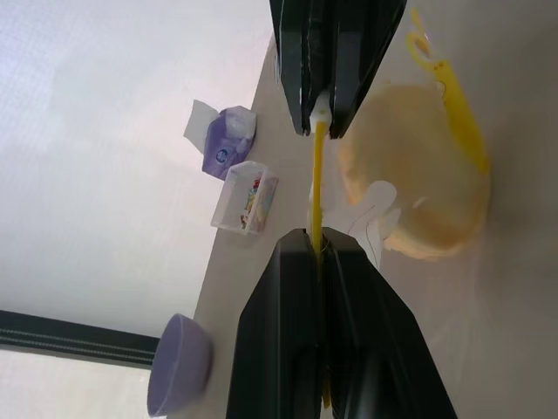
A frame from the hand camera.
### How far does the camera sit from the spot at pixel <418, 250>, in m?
roughly 0.176m

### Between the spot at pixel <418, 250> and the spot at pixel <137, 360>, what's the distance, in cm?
roughly 82.9cm

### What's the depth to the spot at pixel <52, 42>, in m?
roughly 0.718m

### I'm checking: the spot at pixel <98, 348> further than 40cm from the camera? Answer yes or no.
yes

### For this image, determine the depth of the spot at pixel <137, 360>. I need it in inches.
roughly 32.2in

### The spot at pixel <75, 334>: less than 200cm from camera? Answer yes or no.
yes

